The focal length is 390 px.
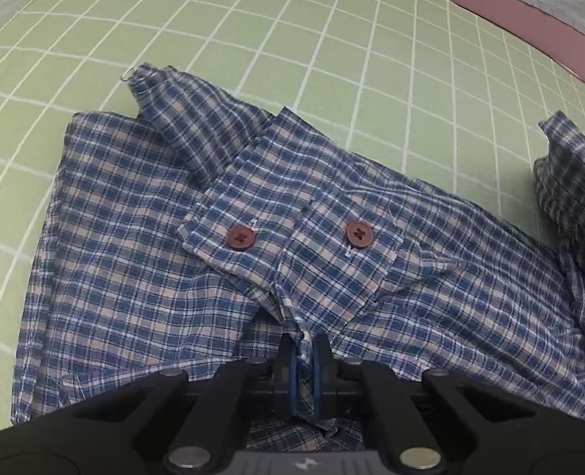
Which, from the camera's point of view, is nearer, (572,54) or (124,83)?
(124,83)

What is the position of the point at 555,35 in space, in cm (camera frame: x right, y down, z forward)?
(32.3, -25.7, 35.8)

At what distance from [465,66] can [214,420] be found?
0.35 meters

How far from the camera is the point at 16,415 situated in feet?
0.42

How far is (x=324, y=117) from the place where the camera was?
0.792ft

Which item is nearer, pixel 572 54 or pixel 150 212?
pixel 150 212

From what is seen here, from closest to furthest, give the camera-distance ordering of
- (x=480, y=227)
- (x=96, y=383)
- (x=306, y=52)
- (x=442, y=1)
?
(x=96, y=383)
(x=480, y=227)
(x=306, y=52)
(x=442, y=1)

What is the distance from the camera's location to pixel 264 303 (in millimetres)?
163

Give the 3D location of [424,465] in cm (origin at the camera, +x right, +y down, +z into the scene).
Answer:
(2.2, 3.7, 5.4)

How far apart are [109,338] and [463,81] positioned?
0.32 m

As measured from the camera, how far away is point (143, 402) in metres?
0.08

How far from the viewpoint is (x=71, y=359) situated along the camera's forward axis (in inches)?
5.68

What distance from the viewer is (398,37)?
11.86 inches

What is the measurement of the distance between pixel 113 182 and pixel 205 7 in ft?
0.59

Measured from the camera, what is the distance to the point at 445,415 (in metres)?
0.07

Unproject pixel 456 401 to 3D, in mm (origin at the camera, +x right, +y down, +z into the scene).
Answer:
(36, 36, 76)

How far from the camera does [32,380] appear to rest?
135 mm

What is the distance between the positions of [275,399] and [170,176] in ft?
0.43

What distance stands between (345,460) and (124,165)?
6.78 inches

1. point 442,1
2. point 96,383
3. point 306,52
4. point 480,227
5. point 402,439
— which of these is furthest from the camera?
point 442,1

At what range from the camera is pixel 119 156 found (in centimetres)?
18.1

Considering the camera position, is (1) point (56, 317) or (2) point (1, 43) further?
(2) point (1, 43)

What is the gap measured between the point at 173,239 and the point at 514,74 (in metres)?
0.36
